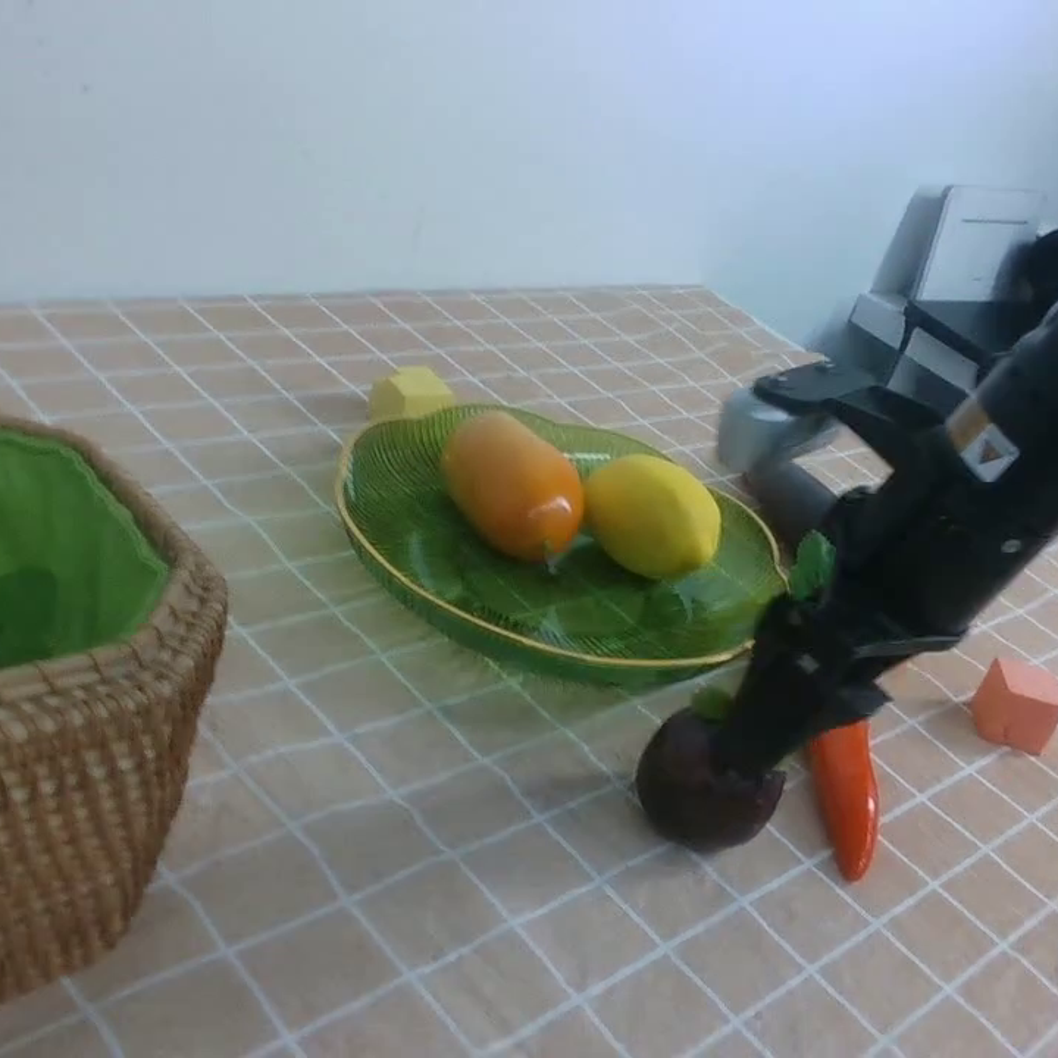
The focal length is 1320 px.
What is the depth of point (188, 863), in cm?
49.6
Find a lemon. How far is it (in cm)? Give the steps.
Location: (653, 513)
Edges: (584, 517), (722, 517)
Apparent size = 722 - 584 = 138 px
Physical size: about 7.5 cm
Distance from the camera = focal length * physical size / apparent size = 1320 * 7.5 / 138 = 71.7 cm
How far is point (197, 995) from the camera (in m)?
0.448
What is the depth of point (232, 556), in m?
0.676
